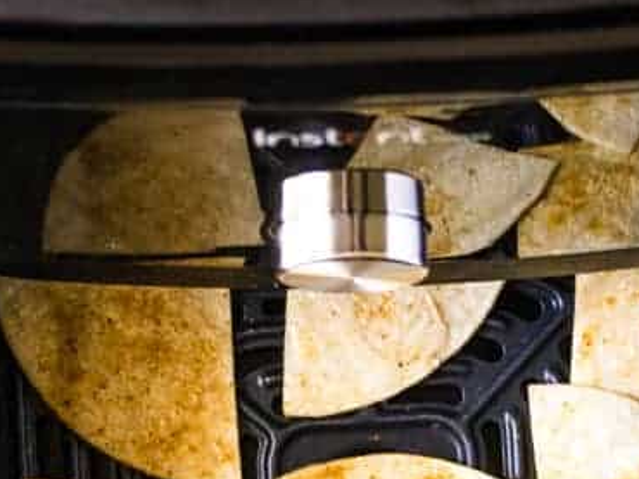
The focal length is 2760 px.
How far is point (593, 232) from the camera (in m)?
0.662
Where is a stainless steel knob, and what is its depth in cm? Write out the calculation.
Location: (349, 230)
Opposite edges: (268, 234), (425, 229)
Span in pixels = √((425 - 268)² + (234 - 229)²) = 157 px
True span ≈ 3.5 cm
Distance = focal length × true span / span in pixels = 2760 × 3.5 / 157 = 61.5 cm
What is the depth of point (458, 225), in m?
0.646
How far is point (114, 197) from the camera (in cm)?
62.9
